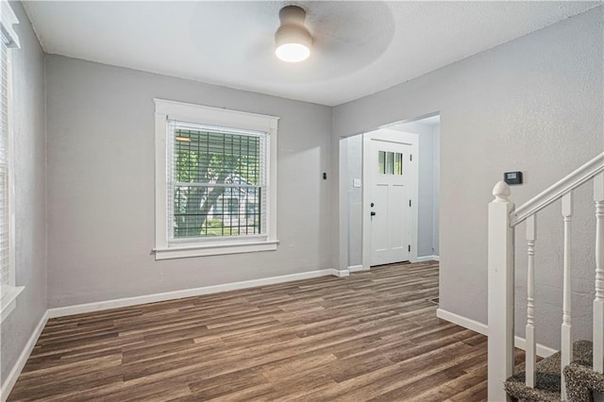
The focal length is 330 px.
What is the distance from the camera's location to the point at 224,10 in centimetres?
246

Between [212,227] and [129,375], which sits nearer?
[129,375]

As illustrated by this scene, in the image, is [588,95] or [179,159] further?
[179,159]

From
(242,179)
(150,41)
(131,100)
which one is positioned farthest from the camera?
(242,179)

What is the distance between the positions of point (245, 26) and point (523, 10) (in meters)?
2.11

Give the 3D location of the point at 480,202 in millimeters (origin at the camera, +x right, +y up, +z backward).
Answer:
(1659, -13, -3037)

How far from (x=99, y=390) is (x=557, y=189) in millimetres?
2893

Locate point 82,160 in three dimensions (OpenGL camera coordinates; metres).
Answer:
(-2.28, 0.42, -3.40)

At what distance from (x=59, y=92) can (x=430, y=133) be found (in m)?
6.07

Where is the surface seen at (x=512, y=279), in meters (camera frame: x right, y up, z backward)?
(1.19, -0.45, -1.85)

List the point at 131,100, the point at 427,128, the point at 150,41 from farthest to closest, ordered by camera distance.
the point at 427,128 > the point at 131,100 > the point at 150,41

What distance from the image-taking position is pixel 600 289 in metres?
1.53

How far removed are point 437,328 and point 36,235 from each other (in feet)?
12.2

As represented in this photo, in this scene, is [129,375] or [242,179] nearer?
[129,375]

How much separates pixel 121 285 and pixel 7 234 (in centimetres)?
162

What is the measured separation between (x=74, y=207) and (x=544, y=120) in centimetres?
438

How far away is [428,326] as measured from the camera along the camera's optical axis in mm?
3141

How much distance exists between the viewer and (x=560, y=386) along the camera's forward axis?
173cm

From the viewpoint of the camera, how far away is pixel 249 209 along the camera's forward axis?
4.48 metres

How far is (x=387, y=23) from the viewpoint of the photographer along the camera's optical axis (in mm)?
2605

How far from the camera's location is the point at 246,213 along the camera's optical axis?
4461mm

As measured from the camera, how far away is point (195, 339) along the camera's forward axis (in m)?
2.81

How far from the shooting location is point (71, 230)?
3.34m
